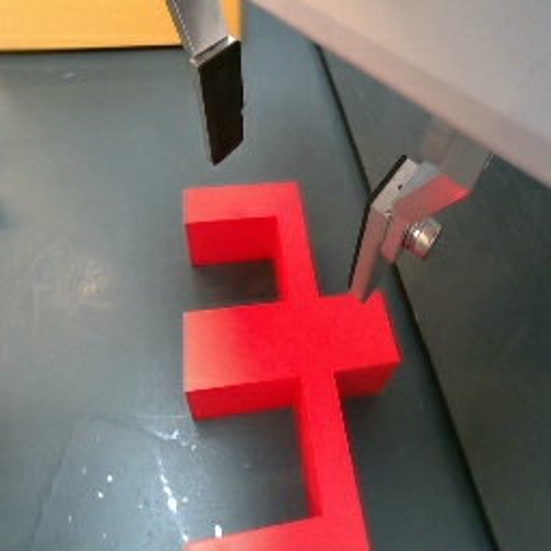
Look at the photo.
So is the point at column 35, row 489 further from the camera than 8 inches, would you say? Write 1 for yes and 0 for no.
0
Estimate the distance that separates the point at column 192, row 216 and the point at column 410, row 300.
133 millimeters.
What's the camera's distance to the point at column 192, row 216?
189 millimeters.
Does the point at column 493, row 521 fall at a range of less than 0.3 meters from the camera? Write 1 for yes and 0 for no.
1
